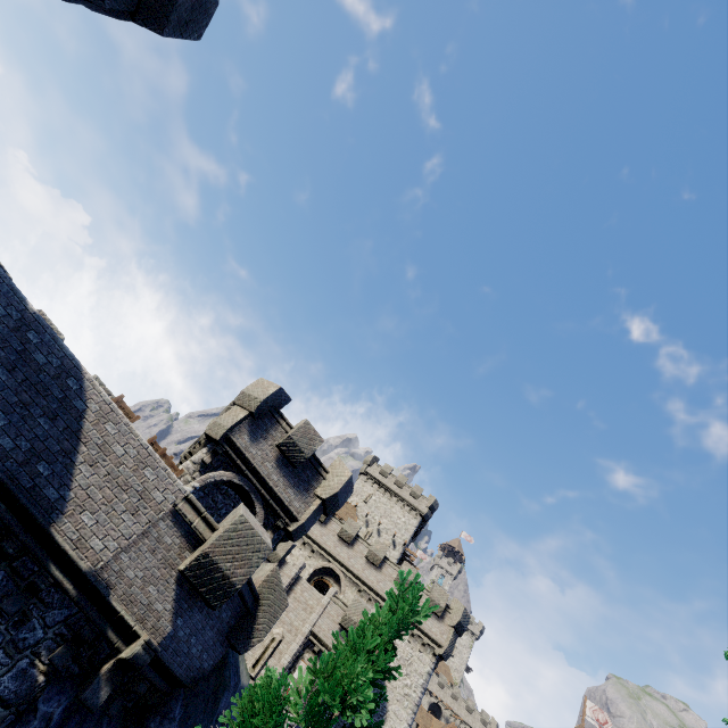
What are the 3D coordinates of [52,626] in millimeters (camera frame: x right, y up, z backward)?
(-6687, -5636, -7824)

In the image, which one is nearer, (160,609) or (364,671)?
(364,671)

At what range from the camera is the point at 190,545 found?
9406mm

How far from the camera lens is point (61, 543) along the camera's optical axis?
26.2ft

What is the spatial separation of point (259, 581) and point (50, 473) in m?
6.74

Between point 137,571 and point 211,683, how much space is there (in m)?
4.61

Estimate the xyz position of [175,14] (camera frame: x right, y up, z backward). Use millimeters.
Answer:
(-4727, 8784, -9141)

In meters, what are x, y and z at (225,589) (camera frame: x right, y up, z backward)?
(-3.41, -5.58, -8.99)

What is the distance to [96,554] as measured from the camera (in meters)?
8.26

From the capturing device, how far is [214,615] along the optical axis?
9.83 meters

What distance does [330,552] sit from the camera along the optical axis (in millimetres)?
31203

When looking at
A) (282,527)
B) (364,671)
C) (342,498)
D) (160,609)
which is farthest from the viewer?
(342,498)

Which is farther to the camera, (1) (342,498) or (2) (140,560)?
(1) (342,498)

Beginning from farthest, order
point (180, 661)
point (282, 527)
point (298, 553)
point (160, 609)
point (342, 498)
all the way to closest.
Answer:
point (298, 553) > point (342, 498) > point (282, 527) > point (180, 661) > point (160, 609)

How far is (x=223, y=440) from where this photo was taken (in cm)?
1502

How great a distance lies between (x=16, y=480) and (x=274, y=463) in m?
8.81

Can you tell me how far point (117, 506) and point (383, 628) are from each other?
268 inches

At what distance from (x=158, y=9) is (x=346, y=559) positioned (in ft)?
111

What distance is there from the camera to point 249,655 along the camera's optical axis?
22516 mm

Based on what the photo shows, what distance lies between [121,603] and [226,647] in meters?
4.19

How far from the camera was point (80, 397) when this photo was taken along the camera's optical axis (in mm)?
9203

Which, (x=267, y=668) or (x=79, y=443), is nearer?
(x=267, y=668)

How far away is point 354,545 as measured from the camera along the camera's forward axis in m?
32.0
